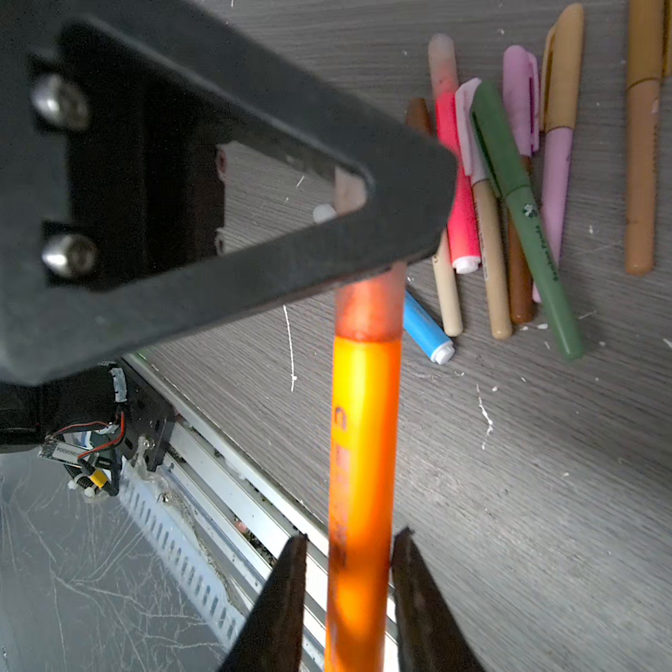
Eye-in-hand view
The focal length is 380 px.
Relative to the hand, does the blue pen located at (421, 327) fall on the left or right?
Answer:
right
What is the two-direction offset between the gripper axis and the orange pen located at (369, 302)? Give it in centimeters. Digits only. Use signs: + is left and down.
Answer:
[-0.4, -6.0]
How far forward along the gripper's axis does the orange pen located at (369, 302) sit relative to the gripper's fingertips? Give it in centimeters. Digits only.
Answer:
0.9
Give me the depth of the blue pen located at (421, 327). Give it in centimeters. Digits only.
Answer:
21.4
